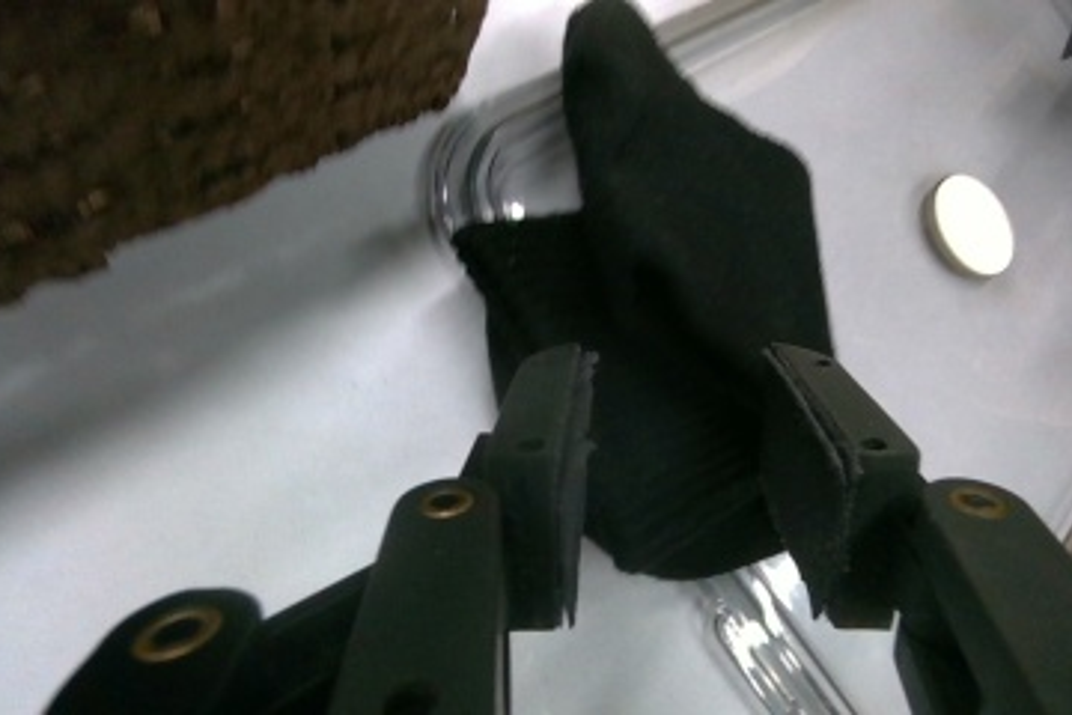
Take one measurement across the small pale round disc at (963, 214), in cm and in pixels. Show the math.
True size: about 3.4 cm
Opposite edges: (941, 182), (999, 268)
Size in the image = sqrt((999 - 941)^2 + (268 - 182)^2) = 104 px
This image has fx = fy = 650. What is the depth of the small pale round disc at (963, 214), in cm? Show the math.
Distance from the camera = focal length * true size / size in the image = 650 * 3.4 / 104 = 21.2 cm
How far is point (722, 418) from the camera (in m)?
0.122
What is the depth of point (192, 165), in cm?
10.9
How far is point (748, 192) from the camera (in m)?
0.148
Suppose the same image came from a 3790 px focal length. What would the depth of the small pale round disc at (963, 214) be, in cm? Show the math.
Distance from the camera = focal length * true size / size in the image = 3790 * 3.4 / 104 = 123.9 cm
